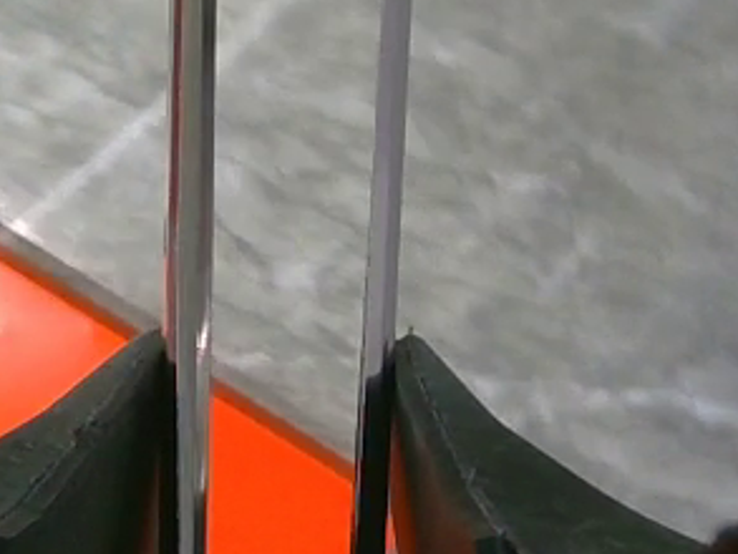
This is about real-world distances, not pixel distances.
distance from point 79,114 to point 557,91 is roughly 15 cm
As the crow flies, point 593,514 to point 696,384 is 26 cm.
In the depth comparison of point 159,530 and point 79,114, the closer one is point 159,530.
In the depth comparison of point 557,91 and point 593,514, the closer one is point 593,514.
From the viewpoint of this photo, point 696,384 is 32 cm away.
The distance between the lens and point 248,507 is 33 cm.
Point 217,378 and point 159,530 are 19 cm apart.
